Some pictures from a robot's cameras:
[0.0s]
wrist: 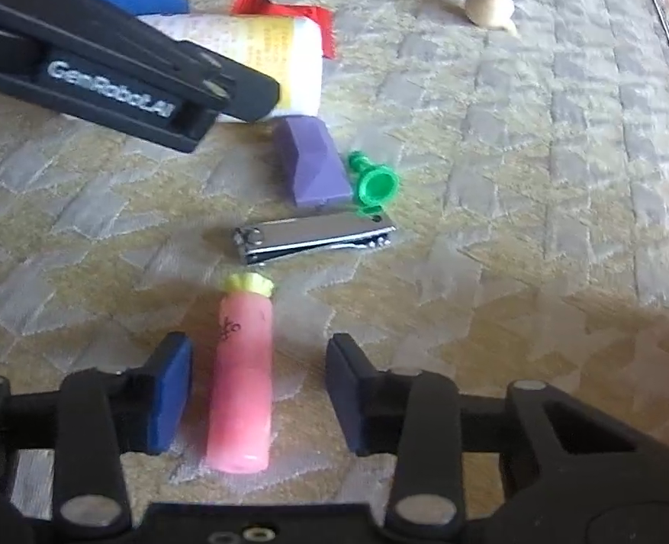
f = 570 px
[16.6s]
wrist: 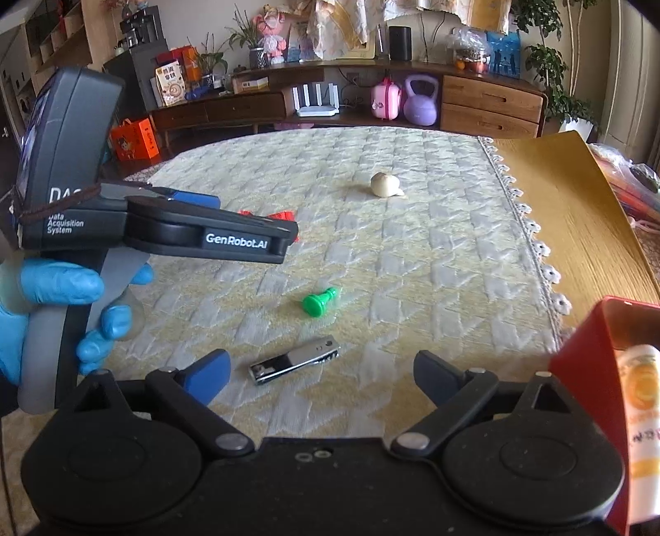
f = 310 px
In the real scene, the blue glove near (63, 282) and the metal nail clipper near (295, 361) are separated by 14 centimetres, point to point.
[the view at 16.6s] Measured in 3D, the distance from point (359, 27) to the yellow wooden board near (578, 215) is 157 centimetres.
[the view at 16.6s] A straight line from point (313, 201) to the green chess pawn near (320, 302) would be 15 centimetres long.
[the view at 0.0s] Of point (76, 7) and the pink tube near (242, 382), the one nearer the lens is point (76, 7).
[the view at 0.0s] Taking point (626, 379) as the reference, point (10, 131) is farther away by 4 centimetres.
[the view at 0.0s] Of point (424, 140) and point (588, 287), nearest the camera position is point (588, 287).
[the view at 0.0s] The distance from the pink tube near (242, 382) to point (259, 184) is 9 centimetres.
